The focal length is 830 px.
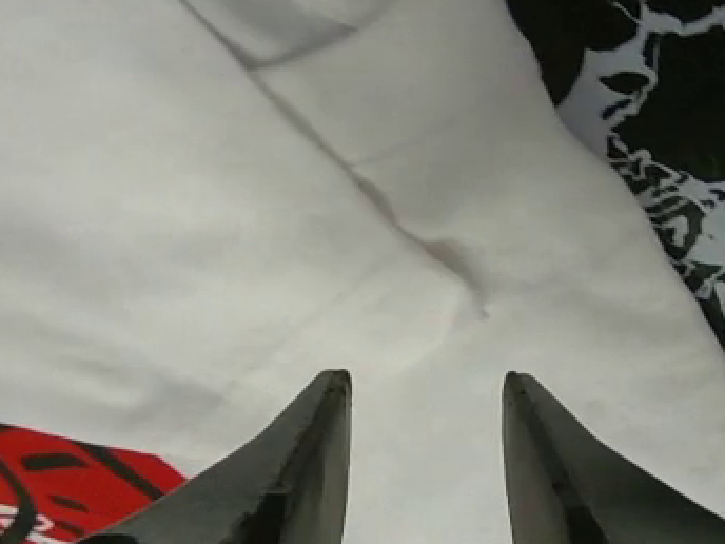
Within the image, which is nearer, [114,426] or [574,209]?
[574,209]

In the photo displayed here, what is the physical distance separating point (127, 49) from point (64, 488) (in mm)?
160

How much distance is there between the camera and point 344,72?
0.159 meters

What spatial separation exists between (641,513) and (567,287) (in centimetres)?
9.3

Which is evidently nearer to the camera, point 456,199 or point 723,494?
point 456,199

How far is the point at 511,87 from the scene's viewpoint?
15.1cm

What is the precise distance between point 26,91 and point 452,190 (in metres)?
0.094

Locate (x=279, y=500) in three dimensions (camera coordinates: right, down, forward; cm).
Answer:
(-0.9, 2.5, 8.9)

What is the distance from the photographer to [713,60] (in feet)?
0.456

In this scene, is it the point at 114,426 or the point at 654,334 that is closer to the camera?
the point at 654,334

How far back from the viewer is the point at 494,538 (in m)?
0.223

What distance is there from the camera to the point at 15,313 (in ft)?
0.741

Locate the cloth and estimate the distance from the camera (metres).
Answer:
(68, 150), 0.189 metres

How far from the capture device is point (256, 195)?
0.596 ft

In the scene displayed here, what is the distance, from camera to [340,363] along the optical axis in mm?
204

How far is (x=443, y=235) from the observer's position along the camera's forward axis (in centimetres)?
17.4

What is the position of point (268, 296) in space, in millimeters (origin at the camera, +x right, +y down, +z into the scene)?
(-22, 6, 198)

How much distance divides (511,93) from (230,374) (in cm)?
10.9
